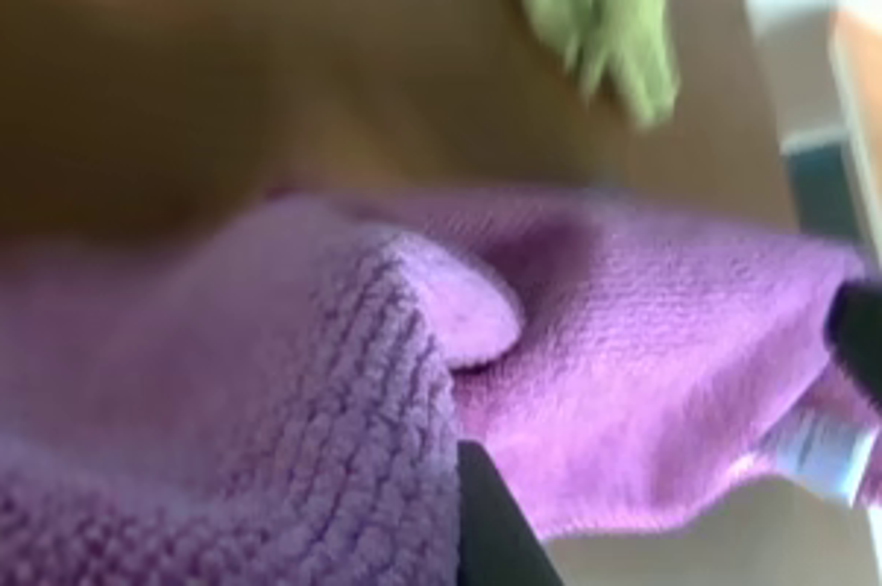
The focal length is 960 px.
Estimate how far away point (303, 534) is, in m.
0.07
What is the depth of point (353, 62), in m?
0.47
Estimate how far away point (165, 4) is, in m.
0.39
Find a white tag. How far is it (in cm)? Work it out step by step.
Position in the image: (816, 446)
Edge pixels: (766, 439), (865, 467)
Apparent span = sqrt((865 - 766)^2 + (467 - 439)^2) = 103 px
Real span ≈ 2.3 cm
Distance = focal length * real span / apparent span = 960 * 2.3 / 103 = 21.4 cm
